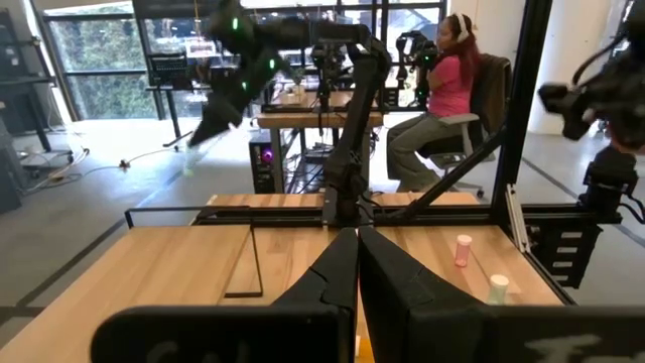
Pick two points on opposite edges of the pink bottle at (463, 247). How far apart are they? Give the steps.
Real size ~ 6.4 cm
Edges: (461, 266), (465, 234)
Size in the image = sqrt((465 - 461)**2 + (266 - 234)**2) = 32 px
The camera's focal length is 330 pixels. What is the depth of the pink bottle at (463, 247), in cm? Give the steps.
Distance = focal length * real size / size in the image = 330 * 6.4 / 32 = 66.0 cm
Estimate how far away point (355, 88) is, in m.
0.742
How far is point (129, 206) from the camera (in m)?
2.598
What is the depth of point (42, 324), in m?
0.346
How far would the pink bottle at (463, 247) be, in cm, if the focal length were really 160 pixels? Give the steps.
Distance = focal length * real size / size in the image = 160 * 6.4 / 32 = 32.0 cm
